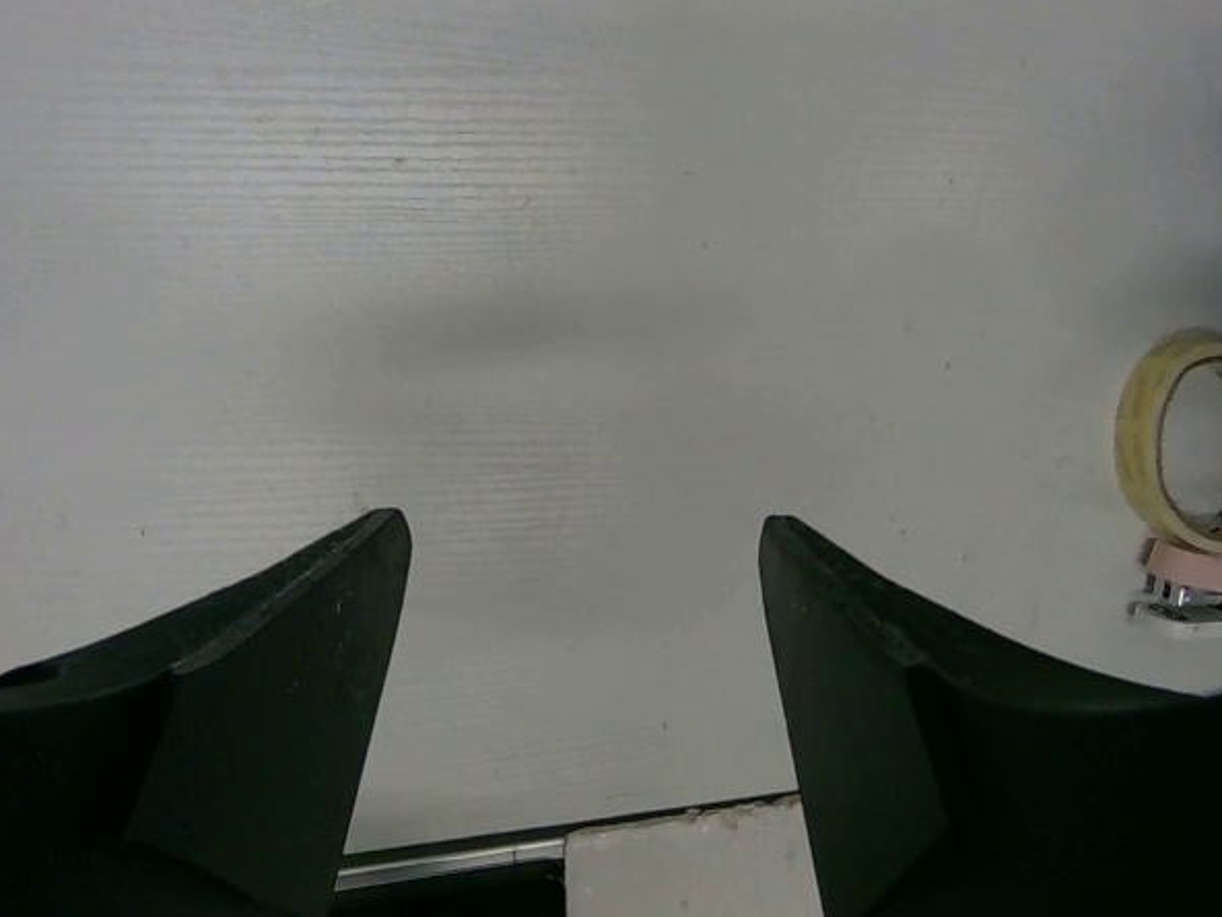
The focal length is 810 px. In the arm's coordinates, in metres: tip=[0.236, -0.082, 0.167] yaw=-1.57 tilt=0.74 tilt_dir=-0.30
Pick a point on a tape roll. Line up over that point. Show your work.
Tape roll: pixel (1220, 530)
Going straight down, the gripper lands at: (493, 406)
Offset right in the picture ≈ 0.330 m
Offset up in the picture ≈ -0.066 m
Picture right, in the arm's axes = (cos(yaw), sin(yaw)) = (cos(-1.57), sin(-1.57)) = (0.001, -1.000)
Picture up, in the arm's axes = (-sin(yaw), cos(yaw)) = (1.000, 0.001)
Move = offset right × picture right + offset up × picture up = 0.330 × (0.001, -1.000) + (-0.066) × (1.000, 0.001) = (-0.066, -0.330) m
Goal = tip + move = (0.236, -0.082) + (-0.066, -0.330) = (0.170, -0.412) m
Length of the move = √((-0.066)² + (-0.330)²) = 0.337 m
Lined up already (within 0.02 m)? 0.337 ≥ 0.02, so no
